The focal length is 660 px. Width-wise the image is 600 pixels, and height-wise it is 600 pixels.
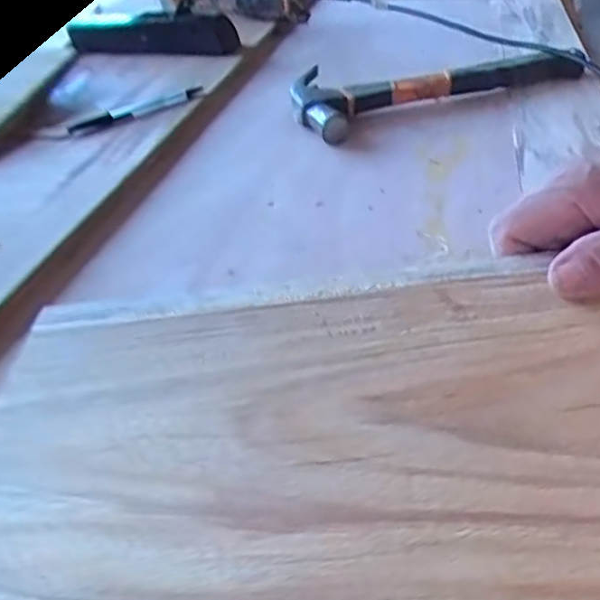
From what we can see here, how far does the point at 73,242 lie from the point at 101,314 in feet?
0.293

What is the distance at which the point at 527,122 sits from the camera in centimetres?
61.1

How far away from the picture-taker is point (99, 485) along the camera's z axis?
261 millimetres

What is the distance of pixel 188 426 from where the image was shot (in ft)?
0.922

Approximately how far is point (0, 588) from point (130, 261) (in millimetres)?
232

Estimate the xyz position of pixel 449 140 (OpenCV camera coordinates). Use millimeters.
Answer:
(130, -138, 576)

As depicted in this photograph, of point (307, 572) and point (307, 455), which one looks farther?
point (307, 455)

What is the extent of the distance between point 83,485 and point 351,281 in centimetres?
17.2

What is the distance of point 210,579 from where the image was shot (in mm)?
222

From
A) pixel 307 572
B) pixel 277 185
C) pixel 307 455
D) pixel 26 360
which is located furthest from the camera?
pixel 277 185

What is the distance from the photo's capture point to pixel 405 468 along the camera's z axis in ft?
0.820

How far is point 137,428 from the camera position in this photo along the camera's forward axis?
0.928 feet

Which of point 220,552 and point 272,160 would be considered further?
point 272,160

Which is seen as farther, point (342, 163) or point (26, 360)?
point (342, 163)

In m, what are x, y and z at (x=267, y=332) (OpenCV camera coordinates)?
(-0.016, 0.016, 0.329)

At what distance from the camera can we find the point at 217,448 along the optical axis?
26.9cm

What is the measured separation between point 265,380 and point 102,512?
88 mm

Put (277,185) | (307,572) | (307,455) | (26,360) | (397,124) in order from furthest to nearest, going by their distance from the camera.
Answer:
(397,124) > (277,185) > (26,360) > (307,455) > (307,572)

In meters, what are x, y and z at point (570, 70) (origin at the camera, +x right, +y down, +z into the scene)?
(0.284, -0.241, 0.696)

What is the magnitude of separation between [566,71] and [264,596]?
2.141ft

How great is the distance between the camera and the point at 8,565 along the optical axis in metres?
0.235

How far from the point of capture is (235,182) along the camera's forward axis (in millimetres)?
509

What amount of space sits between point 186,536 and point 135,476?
39mm
